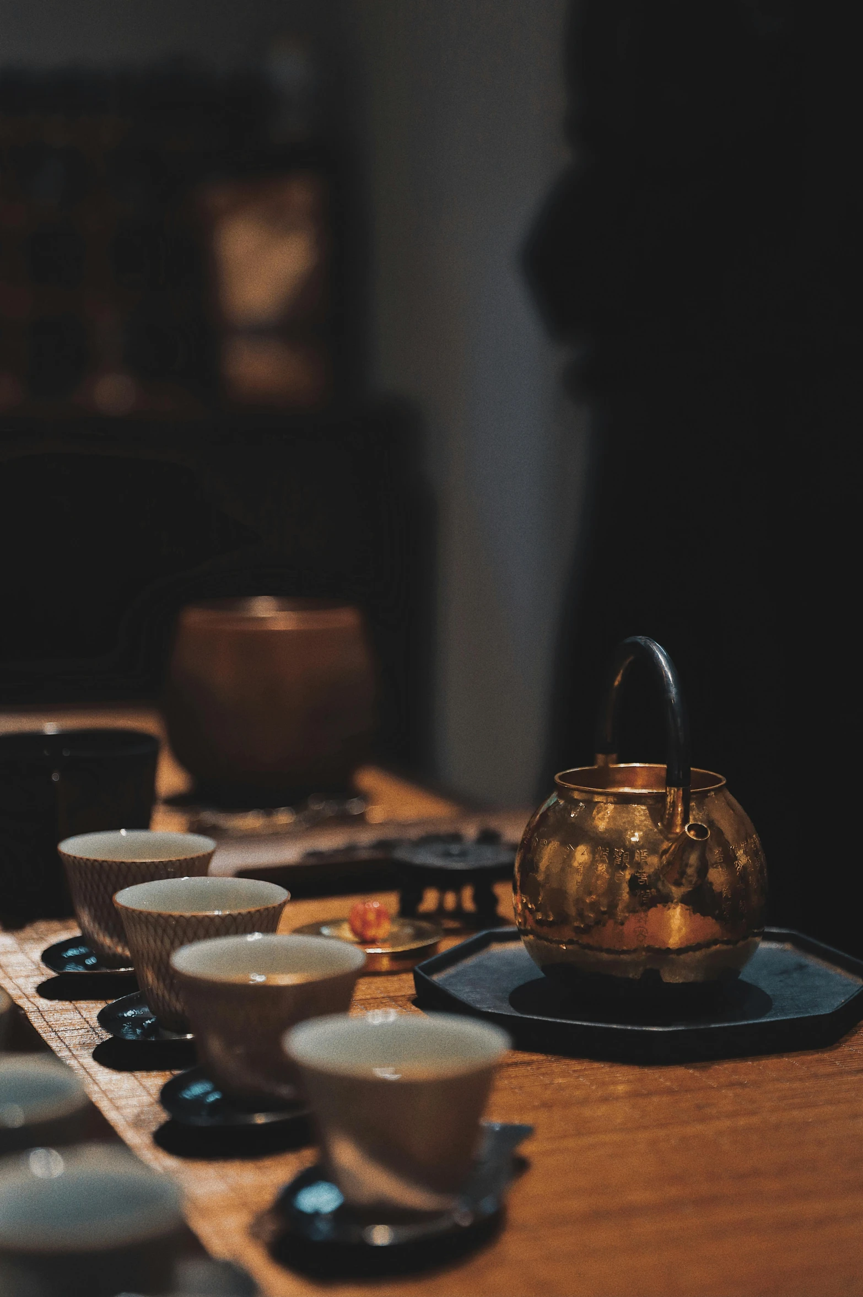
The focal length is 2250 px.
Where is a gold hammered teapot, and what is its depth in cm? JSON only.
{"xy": [642, 861], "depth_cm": 105.1}
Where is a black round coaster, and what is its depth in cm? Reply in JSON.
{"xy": [394, 1239], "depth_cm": 85.4}
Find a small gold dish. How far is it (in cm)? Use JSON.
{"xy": [388, 951], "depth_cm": 120.2}
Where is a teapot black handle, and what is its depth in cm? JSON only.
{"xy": [672, 724], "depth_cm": 106.2}
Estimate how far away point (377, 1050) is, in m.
0.898
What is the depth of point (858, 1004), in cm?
109.4
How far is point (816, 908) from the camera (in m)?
2.027
